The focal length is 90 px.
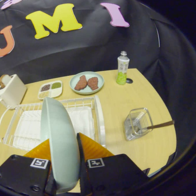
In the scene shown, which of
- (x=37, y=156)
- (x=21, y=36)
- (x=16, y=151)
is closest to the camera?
(x=37, y=156)

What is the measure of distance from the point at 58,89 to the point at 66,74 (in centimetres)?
22.7

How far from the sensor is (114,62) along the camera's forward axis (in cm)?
71.9

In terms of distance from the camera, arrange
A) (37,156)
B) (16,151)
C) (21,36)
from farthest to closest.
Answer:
(21,36)
(16,151)
(37,156)

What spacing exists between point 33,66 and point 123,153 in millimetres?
845

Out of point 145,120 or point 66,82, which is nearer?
point 145,120

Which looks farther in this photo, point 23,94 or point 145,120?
point 23,94

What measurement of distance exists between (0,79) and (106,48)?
78.2 cm

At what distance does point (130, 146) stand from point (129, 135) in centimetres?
5.4

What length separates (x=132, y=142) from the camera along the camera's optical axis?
0.304 metres

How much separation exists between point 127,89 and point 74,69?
1.431ft

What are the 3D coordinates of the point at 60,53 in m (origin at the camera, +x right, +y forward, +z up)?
(-0.242, 0.559, 0.374)

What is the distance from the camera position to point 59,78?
0.682m

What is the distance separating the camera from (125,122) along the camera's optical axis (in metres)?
0.356

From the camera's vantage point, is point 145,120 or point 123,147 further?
point 145,120

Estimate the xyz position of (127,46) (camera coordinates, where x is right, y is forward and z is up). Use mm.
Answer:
(280, 615, 461)

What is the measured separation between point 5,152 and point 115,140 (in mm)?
544

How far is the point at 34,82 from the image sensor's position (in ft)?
2.256

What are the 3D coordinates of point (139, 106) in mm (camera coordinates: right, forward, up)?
(210, 433, -48)

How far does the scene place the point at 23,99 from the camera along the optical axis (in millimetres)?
505

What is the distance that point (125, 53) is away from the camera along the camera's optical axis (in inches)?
16.16

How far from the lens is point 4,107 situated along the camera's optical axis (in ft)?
1.488

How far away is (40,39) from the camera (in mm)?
422
